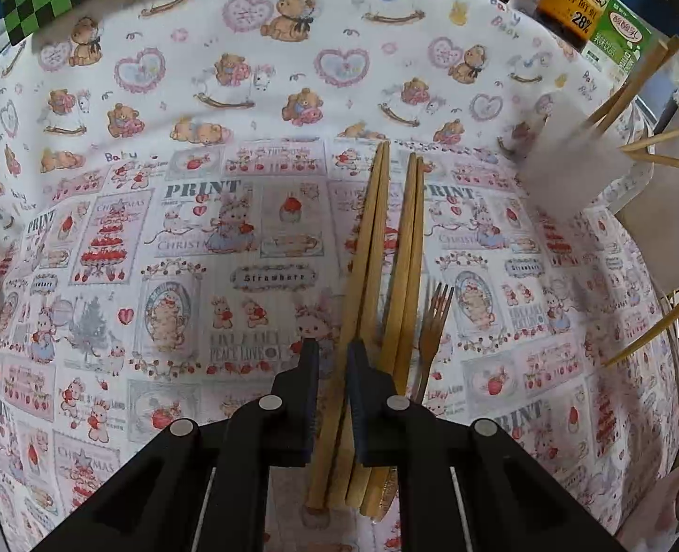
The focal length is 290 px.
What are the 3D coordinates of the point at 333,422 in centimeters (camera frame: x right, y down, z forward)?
(-0.2, 6.4, 11.5)

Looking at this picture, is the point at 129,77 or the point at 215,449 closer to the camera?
the point at 215,449

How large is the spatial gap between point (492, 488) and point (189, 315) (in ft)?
0.472

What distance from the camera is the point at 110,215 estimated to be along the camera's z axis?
15.0 cm

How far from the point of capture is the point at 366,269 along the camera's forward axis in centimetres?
15.7

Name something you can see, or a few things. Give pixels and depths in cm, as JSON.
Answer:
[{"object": "tablecloth", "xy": [189, 240], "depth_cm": 15.2}, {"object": "fork", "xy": [432, 335], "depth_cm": 14.5}]

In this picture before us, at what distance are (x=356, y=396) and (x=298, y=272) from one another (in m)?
0.084

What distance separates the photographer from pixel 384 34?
13.4 cm

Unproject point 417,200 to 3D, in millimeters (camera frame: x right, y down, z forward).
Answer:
(54, -52, 190)

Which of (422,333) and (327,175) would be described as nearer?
(422,333)

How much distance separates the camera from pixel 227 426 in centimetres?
6.3

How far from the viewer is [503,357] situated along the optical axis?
0.484ft

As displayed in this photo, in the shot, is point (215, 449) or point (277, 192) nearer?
point (215, 449)

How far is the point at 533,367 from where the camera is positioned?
0.482 ft

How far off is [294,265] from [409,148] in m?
0.145

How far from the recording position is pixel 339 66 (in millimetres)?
154

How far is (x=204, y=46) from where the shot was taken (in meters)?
0.116

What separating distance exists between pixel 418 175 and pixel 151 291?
195 mm
